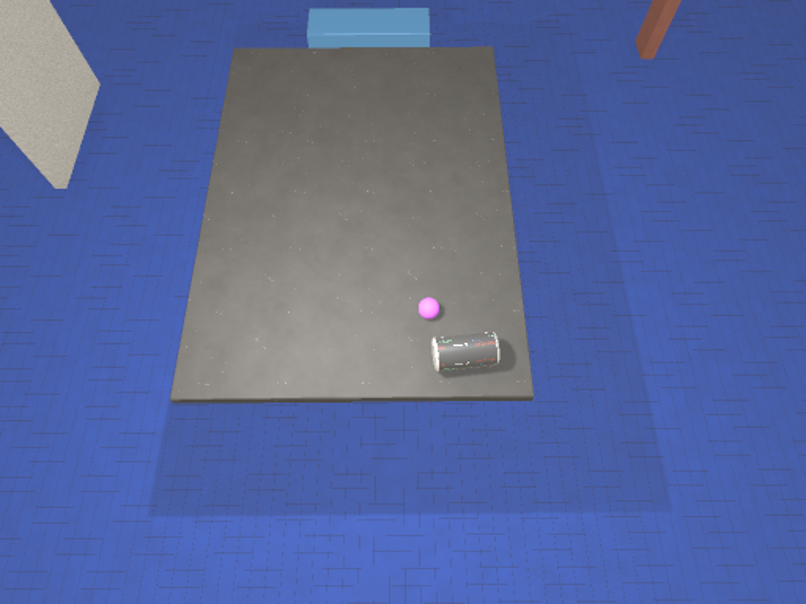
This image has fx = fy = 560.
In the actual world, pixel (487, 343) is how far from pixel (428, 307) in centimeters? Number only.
14.0
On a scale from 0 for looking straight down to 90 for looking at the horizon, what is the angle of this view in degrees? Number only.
26
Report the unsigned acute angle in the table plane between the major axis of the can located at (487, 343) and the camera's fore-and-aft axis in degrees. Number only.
83
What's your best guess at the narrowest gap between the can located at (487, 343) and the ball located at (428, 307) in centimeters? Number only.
5.1
